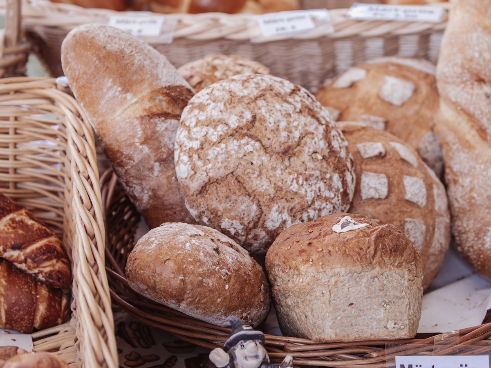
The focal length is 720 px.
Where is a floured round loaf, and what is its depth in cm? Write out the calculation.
Location: (260, 159)
Edges: (178, 127), (351, 195)
Size in pixels = √((351 − 178)² + (195 − 127)²) = 186 px
Real size ≈ 18.4 cm
Depth = focal length × real size ÷ size in pixels = 720 × 18.4 ÷ 186 = 71.2 cm
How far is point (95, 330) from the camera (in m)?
0.564
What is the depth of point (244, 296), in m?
0.664
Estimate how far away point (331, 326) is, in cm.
63.8
